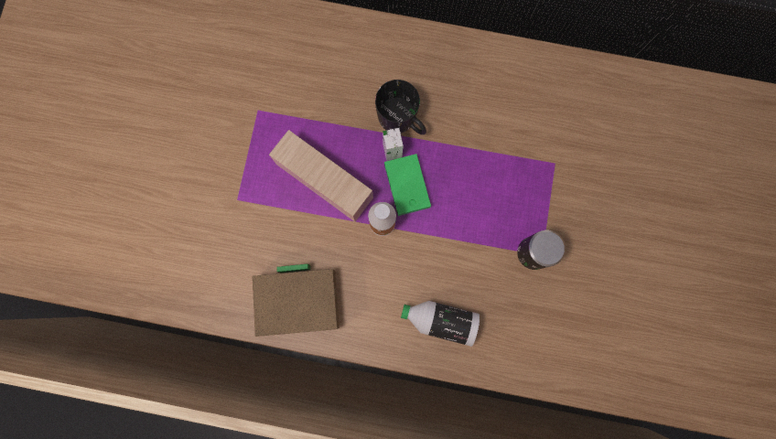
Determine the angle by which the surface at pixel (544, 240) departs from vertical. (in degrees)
90°.
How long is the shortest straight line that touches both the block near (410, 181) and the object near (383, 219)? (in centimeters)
1.0 centimeters.
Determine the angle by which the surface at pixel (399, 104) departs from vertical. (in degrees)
90°.
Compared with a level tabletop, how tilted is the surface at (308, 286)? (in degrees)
0°.
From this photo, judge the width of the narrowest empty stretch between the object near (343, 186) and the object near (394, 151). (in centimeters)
8.7 centimeters.
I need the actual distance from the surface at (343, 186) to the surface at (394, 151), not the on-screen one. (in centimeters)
13.6 centimeters.
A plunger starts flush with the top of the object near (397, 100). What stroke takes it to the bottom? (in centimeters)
8.9 centimeters.
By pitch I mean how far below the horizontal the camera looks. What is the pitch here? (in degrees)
81°.
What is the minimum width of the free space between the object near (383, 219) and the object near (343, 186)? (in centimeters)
2.2 centimeters.
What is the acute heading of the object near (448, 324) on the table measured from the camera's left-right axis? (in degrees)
14°.
